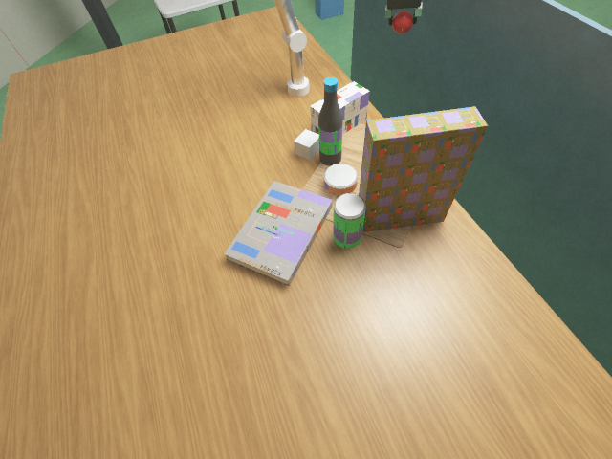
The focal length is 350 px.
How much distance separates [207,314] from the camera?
0.724m

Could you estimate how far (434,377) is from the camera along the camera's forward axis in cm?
63.1

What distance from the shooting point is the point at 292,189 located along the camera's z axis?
0.863m

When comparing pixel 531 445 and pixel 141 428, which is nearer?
pixel 531 445

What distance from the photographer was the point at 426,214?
78.2 centimetres

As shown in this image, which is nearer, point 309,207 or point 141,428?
point 141,428

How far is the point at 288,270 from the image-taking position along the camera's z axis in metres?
0.738

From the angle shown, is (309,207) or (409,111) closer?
(309,207)

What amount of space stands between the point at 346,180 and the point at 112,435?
70.0cm

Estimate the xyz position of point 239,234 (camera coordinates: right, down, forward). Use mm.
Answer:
(-152, 12, 796)

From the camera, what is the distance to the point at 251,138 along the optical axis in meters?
1.025

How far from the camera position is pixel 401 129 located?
0.592m

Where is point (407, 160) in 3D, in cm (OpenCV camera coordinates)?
(18.5, -12.6, 63.0)

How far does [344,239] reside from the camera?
75.6 cm

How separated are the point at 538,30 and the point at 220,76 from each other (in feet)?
3.110

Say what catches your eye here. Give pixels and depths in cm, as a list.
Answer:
- bottle (330, 125): 82.8 cm
- book (279, 232): 79.3 cm
- block (307, 144): 92.4 cm
- can (340, 179): 86.3 cm

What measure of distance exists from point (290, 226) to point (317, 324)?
232mm

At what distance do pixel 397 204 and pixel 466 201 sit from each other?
777 millimetres
